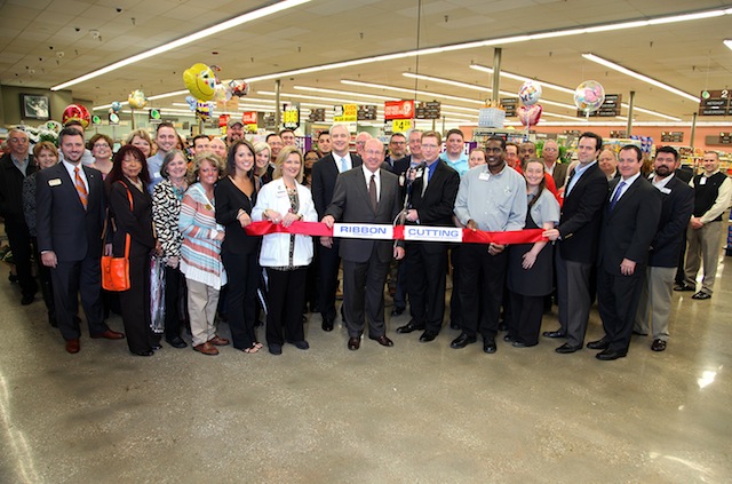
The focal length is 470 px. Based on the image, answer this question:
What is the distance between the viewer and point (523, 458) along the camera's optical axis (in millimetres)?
2547

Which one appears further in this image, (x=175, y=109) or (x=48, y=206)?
(x=175, y=109)

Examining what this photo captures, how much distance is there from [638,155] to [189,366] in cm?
380

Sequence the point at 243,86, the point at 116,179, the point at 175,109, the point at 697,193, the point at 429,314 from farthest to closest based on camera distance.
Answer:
the point at 175,109
the point at 243,86
the point at 697,193
the point at 429,314
the point at 116,179

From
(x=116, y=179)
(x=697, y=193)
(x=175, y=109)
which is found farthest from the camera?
(x=175, y=109)

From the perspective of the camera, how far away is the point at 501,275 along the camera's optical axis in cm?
387

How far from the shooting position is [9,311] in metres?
4.61

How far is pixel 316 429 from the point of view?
108 inches

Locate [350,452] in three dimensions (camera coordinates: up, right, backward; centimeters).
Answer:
(-114, -8, -256)

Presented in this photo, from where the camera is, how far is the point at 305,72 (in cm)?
1378

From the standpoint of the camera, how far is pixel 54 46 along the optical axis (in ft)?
37.7

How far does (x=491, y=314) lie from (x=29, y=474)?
10.4ft

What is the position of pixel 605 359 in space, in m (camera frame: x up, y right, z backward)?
(-0.95, 1.93, -3.81)

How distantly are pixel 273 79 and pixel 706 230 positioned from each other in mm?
12860

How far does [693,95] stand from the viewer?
15086 millimetres

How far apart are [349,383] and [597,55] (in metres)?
9.98

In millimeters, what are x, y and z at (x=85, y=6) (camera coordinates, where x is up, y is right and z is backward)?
(4101, -4887, -8234)

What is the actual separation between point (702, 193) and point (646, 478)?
17.5ft

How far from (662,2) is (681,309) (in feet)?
14.6

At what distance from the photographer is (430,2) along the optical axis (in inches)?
287

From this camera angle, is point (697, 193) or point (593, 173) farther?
point (697, 193)

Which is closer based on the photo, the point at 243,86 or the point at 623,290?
the point at 623,290

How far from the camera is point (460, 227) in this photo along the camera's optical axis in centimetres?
394
